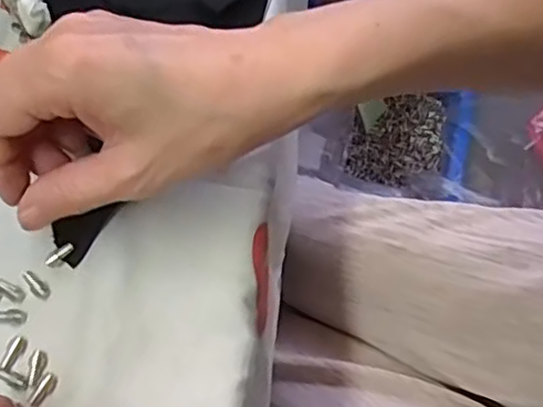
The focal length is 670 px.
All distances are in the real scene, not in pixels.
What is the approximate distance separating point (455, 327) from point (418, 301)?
0.029 meters

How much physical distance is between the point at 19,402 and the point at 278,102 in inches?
5.90

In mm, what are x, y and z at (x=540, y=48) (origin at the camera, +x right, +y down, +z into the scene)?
(102, -59, 259)

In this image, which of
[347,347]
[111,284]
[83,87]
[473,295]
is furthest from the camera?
[347,347]

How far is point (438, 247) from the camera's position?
0.458 metres

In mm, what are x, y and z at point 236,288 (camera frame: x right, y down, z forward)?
(-14, 33, 264)

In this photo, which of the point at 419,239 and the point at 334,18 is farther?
the point at 419,239

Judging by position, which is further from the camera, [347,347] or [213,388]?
[347,347]

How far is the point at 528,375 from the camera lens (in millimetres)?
436

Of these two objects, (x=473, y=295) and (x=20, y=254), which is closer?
(x=20, y=254)

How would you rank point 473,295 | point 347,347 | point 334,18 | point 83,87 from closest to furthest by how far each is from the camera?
point 83,87 < point 334,18 < point 473,295 < point 347,347

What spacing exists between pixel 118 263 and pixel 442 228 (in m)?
0.269

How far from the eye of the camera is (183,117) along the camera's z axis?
218 mm

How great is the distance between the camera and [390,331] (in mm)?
478

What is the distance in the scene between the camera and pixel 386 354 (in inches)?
19.40

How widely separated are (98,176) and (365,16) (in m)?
0.109

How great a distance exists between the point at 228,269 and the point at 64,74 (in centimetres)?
10.0

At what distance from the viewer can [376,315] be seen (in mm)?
479

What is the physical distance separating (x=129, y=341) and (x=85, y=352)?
0.059ft

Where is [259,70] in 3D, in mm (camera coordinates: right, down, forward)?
(-4, -44, 222)

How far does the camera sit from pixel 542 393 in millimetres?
435

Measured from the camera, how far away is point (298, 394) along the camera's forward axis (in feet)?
1.567

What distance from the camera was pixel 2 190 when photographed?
0.241 m
